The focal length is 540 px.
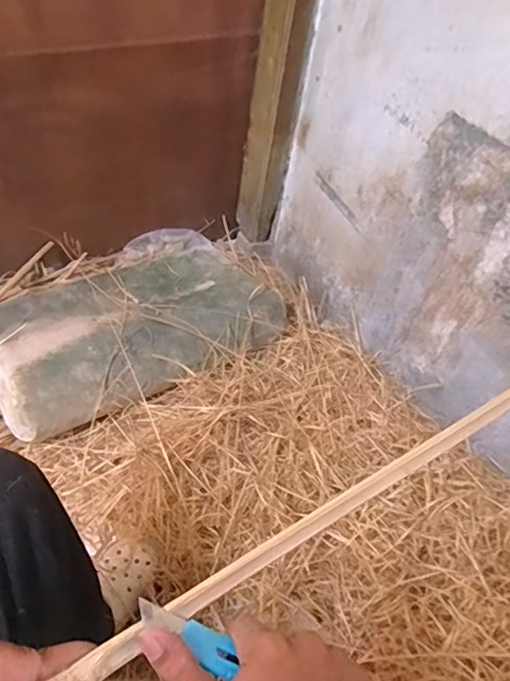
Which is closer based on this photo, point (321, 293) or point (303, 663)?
point (303, 663)

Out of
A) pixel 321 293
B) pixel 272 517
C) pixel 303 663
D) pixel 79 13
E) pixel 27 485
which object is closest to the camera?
pixel 303 663

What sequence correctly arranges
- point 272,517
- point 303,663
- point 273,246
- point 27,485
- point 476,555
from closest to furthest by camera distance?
point 303,663 < point 27,485 < point 476,555 < point 272,517 < point 273,246

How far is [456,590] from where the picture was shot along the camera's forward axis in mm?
658

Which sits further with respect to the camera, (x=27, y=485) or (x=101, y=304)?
(x=101, y=304)

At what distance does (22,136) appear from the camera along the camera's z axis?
43.35 inches

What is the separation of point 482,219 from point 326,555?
551mm

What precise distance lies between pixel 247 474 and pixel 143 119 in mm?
789

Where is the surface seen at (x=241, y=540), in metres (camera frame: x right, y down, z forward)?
(-0.023, 0.315, 0.836)

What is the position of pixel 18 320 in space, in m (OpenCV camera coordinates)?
(-0.473, -0.039, 1.040)

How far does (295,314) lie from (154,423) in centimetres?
44.1

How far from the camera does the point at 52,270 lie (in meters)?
1.270

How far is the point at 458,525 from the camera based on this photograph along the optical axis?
2.344 ft

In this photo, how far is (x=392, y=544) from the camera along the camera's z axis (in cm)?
77.8

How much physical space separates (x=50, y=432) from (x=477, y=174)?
810 millimetres

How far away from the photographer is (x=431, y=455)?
1.299 ft

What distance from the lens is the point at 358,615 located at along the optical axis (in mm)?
728

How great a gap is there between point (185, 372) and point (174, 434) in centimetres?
15.8

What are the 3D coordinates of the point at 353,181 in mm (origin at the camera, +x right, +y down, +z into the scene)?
(185, -301, 1063)

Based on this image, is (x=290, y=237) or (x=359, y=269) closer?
(x=359, y=269)

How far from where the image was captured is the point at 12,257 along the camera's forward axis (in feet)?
4.153

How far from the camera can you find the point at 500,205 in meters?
0.773

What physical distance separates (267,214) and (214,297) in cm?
32.0
